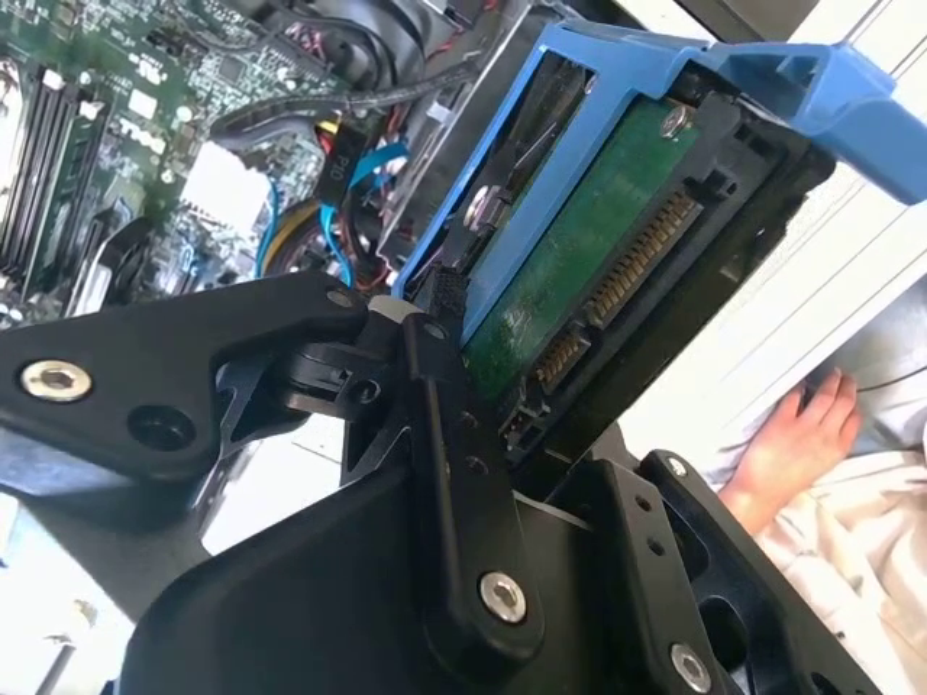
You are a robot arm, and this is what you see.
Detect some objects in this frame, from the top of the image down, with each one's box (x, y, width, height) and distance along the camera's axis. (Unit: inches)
1. black cable: [164, 0, 110, 55]; 12.2 in
2. black cable: [269, 0, 129, 87]; 12.6 in
3. green motherboard: [0, 0, 333, 291]; 12.9 in
4. black cable: [211, 61, 268, 77]; 8.0 in
5. black cable: [211, 114, 106, 38]; 8.0 in
6. blue cable: [320, 142, 88, 145]; 10.3 in
7. black cable: [340, 193, 41, 86]; 11.8 in

